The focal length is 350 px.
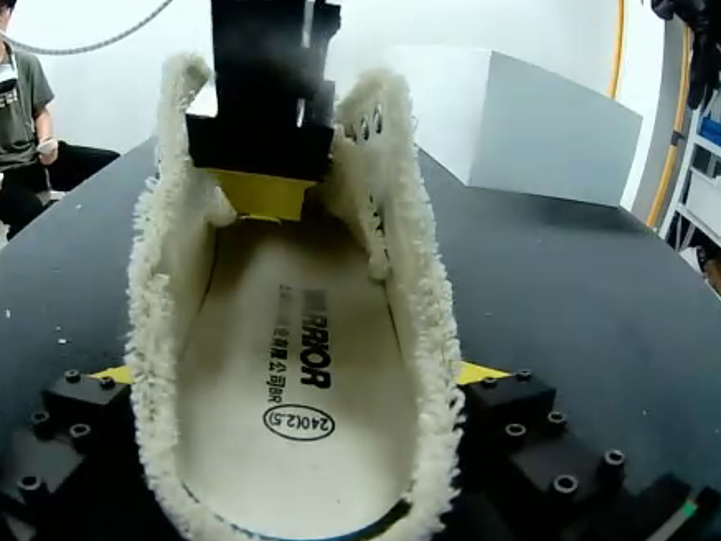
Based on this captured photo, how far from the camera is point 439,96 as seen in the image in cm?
37.9

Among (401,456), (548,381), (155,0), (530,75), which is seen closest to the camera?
(401,456)

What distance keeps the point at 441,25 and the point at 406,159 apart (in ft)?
5.23

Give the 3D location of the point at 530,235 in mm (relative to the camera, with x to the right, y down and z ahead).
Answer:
(144, -26, 267)

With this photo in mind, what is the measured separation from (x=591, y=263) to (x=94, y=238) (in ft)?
1.19

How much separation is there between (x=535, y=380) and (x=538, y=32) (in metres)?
1.88

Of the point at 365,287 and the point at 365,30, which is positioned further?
the point at 365,30

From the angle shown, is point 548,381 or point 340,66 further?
point 340,66

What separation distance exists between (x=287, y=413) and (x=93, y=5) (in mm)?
1900

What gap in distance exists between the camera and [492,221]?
276 millimetres

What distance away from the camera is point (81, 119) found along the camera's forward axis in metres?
1.20

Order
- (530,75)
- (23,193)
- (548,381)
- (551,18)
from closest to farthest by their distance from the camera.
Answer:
1. (548,381)
2. (530,75)
3. (23,193)
4. (551,18)

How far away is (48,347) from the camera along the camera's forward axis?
9.9cm

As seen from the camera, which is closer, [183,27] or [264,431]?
[264,431]

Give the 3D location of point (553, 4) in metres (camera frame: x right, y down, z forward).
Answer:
(1.069, -1.274, 1.168)

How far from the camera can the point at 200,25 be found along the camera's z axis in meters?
1.10

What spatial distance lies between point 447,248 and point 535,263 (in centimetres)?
6.9

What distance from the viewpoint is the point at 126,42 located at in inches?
41.34

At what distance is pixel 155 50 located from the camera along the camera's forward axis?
3.656ft

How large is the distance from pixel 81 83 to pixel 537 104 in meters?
1.86

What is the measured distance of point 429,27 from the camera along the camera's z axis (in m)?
1.24

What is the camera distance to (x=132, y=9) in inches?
37.94

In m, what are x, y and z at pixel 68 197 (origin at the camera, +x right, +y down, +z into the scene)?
(-0.235, -0.055, 0.205)
